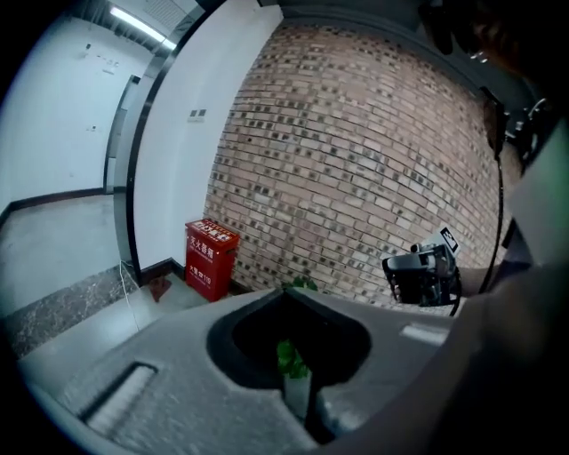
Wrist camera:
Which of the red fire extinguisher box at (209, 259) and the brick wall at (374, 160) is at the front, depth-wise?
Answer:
The nearer one is the brick wall.
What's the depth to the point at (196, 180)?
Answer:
Depth: 0.846 m.
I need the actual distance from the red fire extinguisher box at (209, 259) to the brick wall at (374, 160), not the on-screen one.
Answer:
Just about 1.191 m.
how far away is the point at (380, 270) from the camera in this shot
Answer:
It's 0.761 m away.
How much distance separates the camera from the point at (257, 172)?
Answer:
About 0.840 m from the camera.
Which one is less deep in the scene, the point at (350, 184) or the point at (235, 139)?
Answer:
That would be the point at (350, 184).
